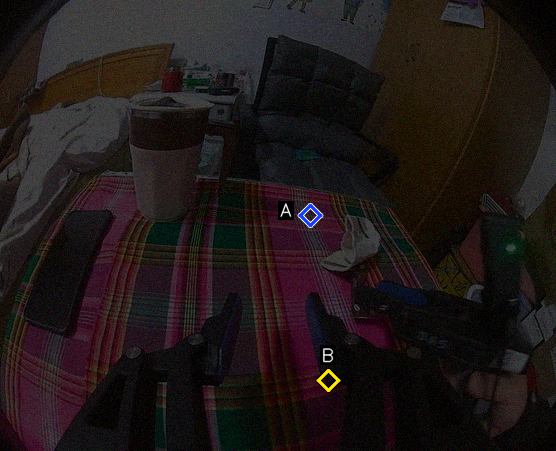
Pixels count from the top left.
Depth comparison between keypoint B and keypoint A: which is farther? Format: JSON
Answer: {"estimate": "keypoint A"}
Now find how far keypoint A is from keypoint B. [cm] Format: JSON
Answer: {"estimate_cm": 26.3}
